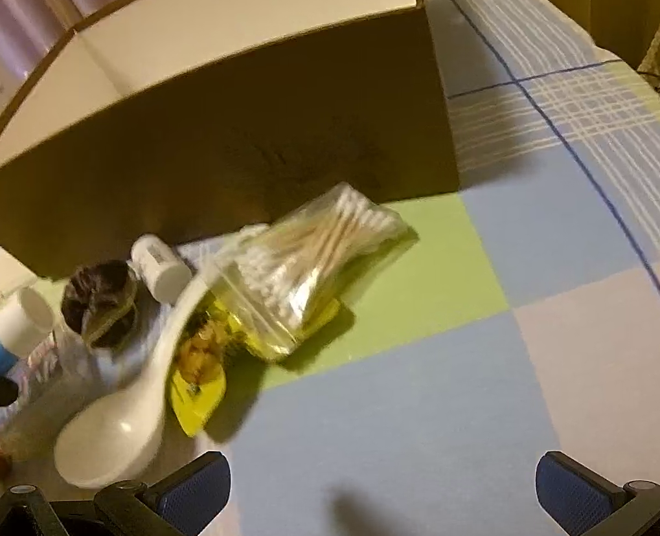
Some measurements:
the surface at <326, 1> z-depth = 40.1 centimetres
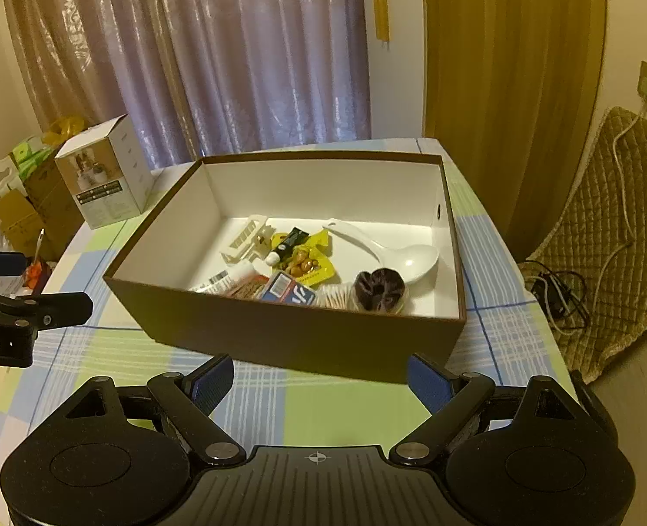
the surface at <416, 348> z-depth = 24.5 centimetres
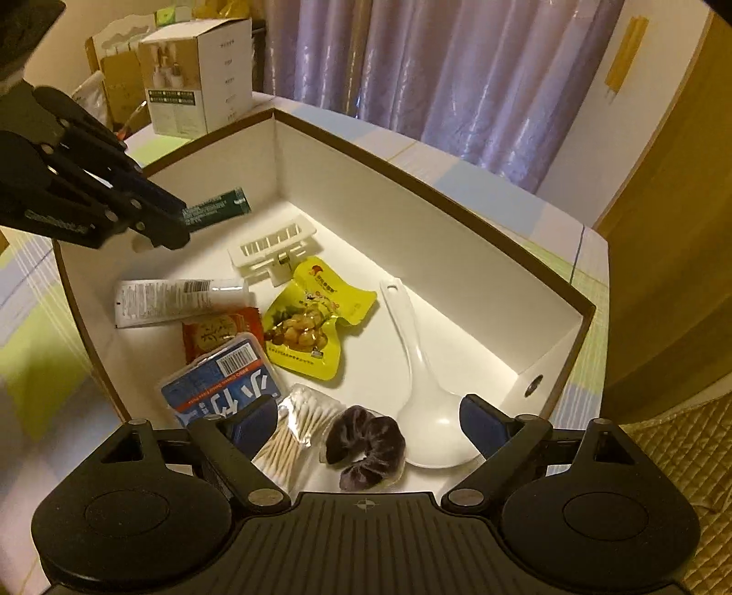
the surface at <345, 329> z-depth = 30.0 centimetres
